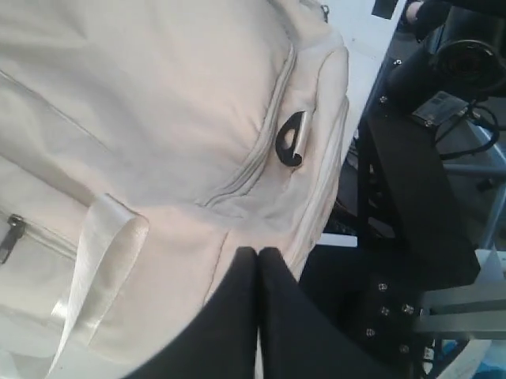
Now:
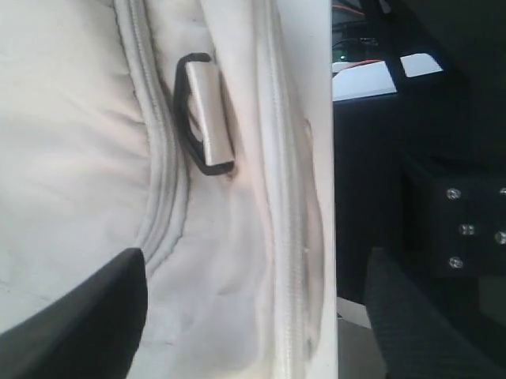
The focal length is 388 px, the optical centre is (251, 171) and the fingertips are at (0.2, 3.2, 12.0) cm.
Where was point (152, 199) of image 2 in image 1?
[241, 169]
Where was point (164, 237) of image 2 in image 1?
[239, 189]
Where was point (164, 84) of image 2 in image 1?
[277, 121]
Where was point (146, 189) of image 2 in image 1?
[240, 165]
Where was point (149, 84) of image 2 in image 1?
[273, 117]
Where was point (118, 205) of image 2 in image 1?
[219, 166]
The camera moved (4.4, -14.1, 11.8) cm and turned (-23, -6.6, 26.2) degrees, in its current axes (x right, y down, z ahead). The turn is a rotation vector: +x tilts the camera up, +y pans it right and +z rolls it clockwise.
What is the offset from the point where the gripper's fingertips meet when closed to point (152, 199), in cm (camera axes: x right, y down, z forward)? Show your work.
In image 1: (241, 169)
Lens distortion: small
Corrected for the turn = (241, 169) rotated by (23, 6.6, -26.2) degrees = (248, 4)
Disparity in y = 4 - 199 = -195 px
Pixels from centre = 4 - 171 = -167 px
Depth = (focal length * move down - pixels from centre * move ahead) / disparity = (388 * (-14.1) - (-167) * 11.8) / (-195) = (-5470.8 - (-1970.6)) / (-195) = -3500.2 / (-195) = 17.9 cm
Right of the camera = (x - centre x) * depth / focal length = (152 - 251) * 17.9 / 388 = -4.6 cm
Down from the camera = (y - centre y) * depth / focal length = (199 - 171) * 17.9 / 388 = 1.3 cm
From the fingertips = (right, down, depth) - fingertips = (-4.6, 1.3, 17.9) - (0.2, 3.2, 12.0) = (-4.8, -1.9, 5.9) cm
Would closing now pinch that exact spot? no
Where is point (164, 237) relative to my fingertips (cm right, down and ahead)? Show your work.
In image 1: (239, 189)
Lens distortion: small
Corrected for the turn = (239, 189) rotated by (23, 6.6, -26.2) degrees = (256, 26)
Disparity in y = 26 - 237 = -211 px
Pixels from centre = 26 - 171 = -145 px
Depth = (focal length * move down - pixels from centre * move ahead) / disparity = (388 * (-14.1) - (-145) * 11.8) / (-211) = (-5470.8 - (-1711)) / (-211) = -3759.8 / (-211) = 17.8 cm
Right of the camera = (x - centre x) * depth / focal length = (164 - 251) * 17.8 / 388 = -4.0 cm
Down from the camera = (y - centre y) * depth / focal length = (237 - 171) * 17.8 / 388 = 3.0 cm
From the fingertips = (right, down, depth) - fingertips = (-4.0, 3.0, 17.8) - (0.2, 3.2, 12.0) = (-4.2, -0.2, 5.8) cm
Would closing now pinch that exact spot? no
